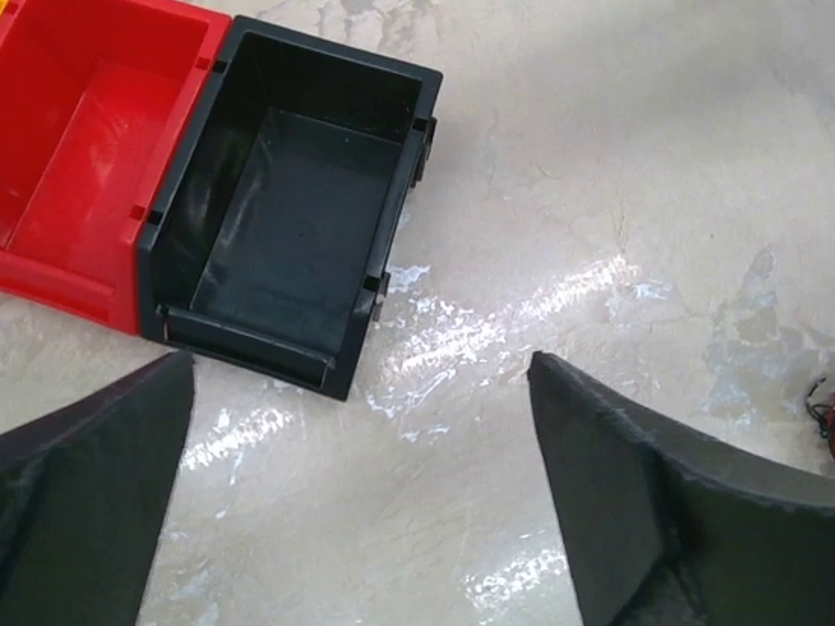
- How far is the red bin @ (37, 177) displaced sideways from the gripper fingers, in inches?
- Left by 8.4 inches
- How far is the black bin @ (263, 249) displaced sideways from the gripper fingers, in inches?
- Left by 2.8 inches
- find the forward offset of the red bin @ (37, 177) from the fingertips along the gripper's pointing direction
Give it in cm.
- Around 20.7 centimetres
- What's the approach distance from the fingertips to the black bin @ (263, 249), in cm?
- Around 17.3 centimetres
